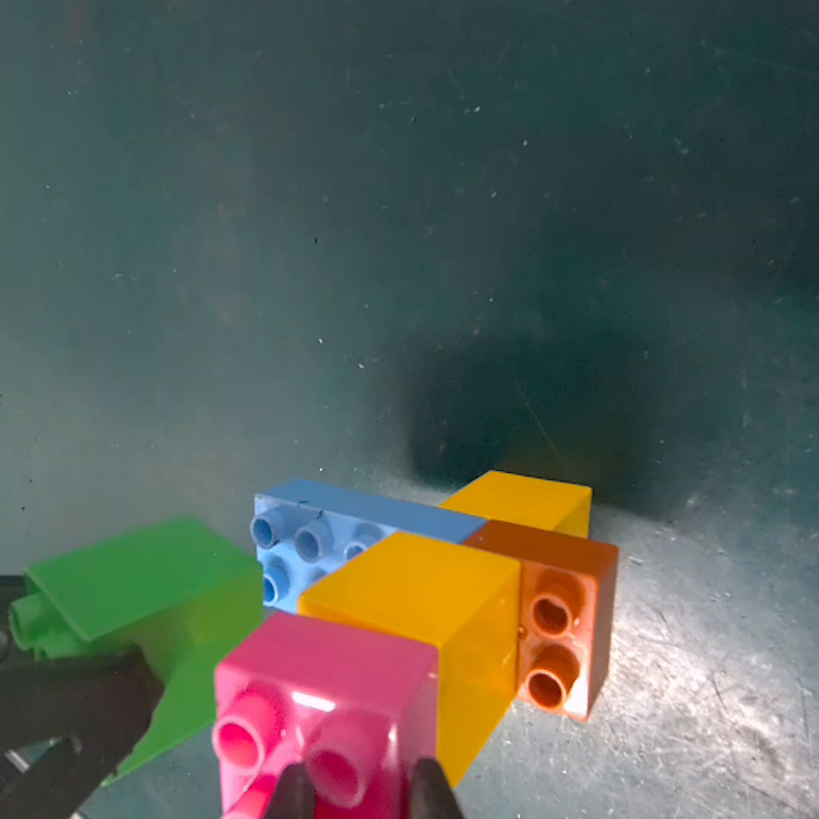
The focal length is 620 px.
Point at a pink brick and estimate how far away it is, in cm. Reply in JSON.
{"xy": [322, 690], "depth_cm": 9.1}
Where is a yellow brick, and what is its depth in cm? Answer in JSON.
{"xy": [427, 589], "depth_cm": 11.8}
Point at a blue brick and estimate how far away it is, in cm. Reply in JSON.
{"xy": [316, 524], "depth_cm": 16.0}
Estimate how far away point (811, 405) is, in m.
0.149
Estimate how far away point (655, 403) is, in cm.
16.8
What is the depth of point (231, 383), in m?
0.252
